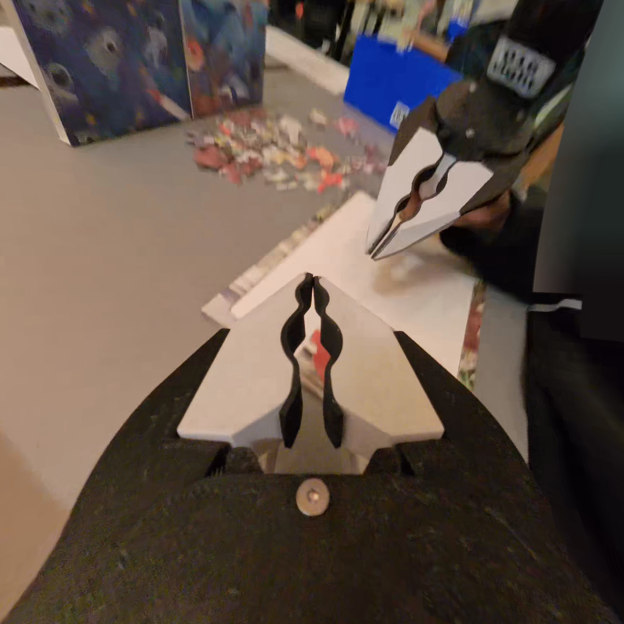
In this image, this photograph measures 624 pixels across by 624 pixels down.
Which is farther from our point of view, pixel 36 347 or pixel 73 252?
pixel 73 252

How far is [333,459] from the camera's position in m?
0.175

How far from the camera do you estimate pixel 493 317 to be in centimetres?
31.4

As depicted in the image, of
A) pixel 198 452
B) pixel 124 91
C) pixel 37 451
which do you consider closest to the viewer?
pixel 198 452

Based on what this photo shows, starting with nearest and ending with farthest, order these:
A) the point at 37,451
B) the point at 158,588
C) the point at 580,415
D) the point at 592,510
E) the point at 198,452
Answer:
the point at 158,588 → the point at 198,452 → the point at 37,451 → the point at 592,510 → the point at 580,415

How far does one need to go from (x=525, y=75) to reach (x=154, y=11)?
1.069ft

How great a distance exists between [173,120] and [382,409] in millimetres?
404

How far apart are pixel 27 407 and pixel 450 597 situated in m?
0.193

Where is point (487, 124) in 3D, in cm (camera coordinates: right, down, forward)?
(12.7, -13.5, 19.7)

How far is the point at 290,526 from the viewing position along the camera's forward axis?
0.047m

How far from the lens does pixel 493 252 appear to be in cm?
31.5

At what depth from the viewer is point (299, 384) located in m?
0.078

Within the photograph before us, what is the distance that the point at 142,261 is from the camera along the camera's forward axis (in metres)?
0.213

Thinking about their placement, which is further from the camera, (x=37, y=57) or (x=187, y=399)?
(x=37, y=57)

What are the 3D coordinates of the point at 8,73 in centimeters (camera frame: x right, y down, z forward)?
(-31.1, -24.5, 28.9)

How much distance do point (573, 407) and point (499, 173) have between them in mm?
191

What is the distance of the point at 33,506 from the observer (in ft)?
0.412

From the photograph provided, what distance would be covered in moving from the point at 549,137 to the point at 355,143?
2.151 meters

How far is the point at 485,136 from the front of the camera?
0.195 m

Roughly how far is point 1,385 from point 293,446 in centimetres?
15.4

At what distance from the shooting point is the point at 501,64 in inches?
7.31

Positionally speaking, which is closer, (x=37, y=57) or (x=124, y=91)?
(x=37, y=57)

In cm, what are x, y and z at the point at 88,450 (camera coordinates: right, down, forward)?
(-11.0, 6.8, 14.2)
